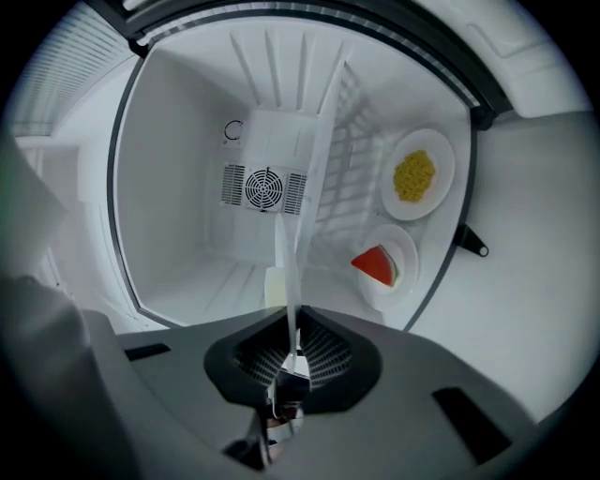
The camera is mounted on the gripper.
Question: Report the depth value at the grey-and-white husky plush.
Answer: no grey-and-white husky plush visible

Question: Can you see the round fan vent? Return a boolean.
Answer: true

Question: What's the camera's distance to the spot at (385,227)?
Answer: 0.235 m

Question: What's the distance to the spot at (198,232) from the camera position?
Answer: 0.279 m

Question: how far away is the red wedge from the camera in this shot
Answer: 0.201 m

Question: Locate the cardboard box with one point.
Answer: not in frame

